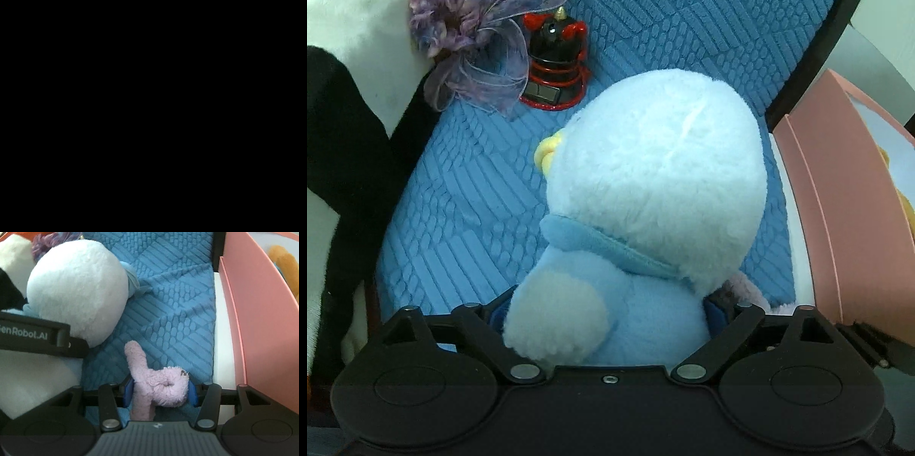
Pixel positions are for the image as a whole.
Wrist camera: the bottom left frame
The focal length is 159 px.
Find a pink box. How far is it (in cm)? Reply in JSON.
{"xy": [265, 312], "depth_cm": 10.5}
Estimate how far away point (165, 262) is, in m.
0.28
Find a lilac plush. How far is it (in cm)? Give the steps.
Pixel: (158, 384)
Edge pixels: (134, 381), (189, 376)
Apparent size = √((189 − 134)² + (381 − 376)²) = 55 px
Real size ≈ 4.3 cm
Depth = focal length × real size ÷ apparent size = 159 × 4.3 ÷ 55 = 12.4 cm
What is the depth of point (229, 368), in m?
0.17
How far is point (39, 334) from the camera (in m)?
0.09
